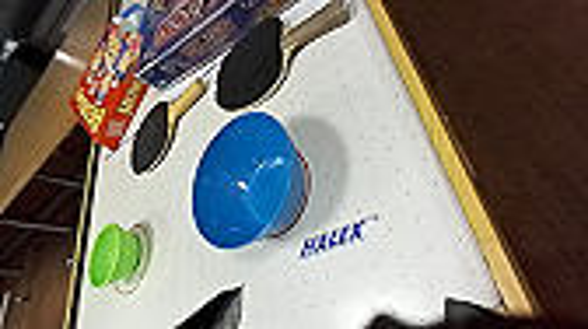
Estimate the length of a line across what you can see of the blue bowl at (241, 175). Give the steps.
Physical span ≈ 13.5 cm
Edge pixels: (221, 134), (269, 231)
Span in pixels = √((269 - 221)² + (231 - 134)²) = 108 px
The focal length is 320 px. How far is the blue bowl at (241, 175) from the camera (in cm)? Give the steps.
Distance from the camera = focal length · physical span / span in pixels = 320 · 13.5 / 108 = 40.0 cm
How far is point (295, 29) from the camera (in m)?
0.43
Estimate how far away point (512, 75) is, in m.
0.95
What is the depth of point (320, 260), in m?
0.33
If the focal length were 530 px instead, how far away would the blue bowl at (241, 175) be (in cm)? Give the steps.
Distance from the camera = focal length · physical span / span in pixels = 530 · 13.5 / 108 = 66.2 cm
